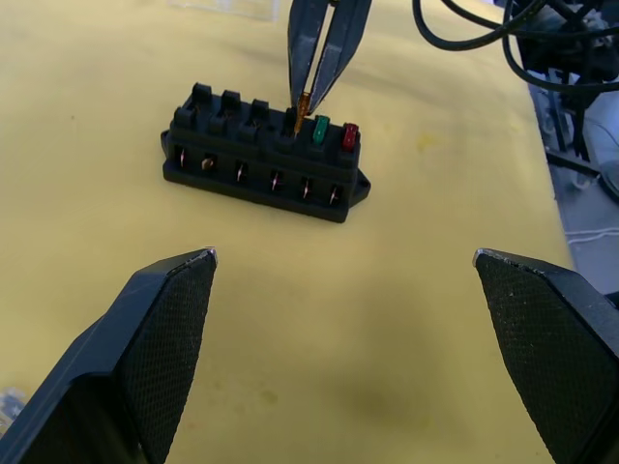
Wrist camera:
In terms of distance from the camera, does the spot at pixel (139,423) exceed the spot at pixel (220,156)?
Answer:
No.
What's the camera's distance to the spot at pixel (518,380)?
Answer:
Roughly 8 cm.
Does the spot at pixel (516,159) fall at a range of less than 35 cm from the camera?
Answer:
Yes.
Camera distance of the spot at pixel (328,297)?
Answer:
Roughly 16 cm.
